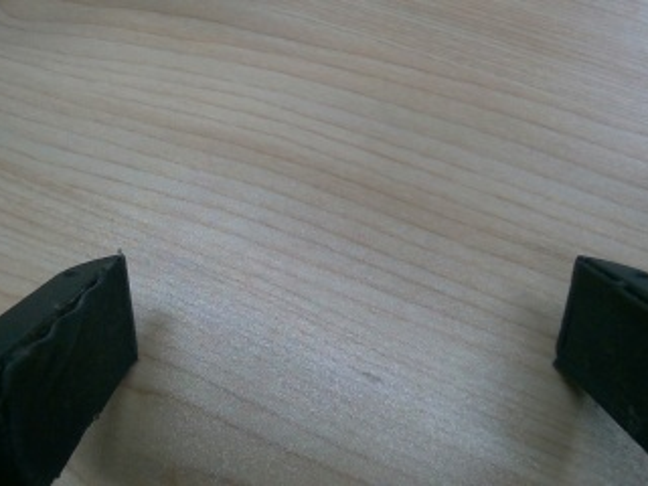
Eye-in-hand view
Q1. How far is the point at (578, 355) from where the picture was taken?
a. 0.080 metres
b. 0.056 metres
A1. a. 0.080 metres

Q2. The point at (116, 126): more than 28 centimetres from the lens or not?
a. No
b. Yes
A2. a. No

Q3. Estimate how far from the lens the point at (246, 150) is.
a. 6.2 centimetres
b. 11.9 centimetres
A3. b. 11.9 centimetres

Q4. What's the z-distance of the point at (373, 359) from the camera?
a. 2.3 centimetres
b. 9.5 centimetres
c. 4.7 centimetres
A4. b. 9.5 centimetres

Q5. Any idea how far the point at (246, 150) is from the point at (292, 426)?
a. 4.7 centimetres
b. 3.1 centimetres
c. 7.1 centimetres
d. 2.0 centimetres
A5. c. 7.1 centimetres

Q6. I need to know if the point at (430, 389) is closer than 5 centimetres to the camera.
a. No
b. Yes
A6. a. No

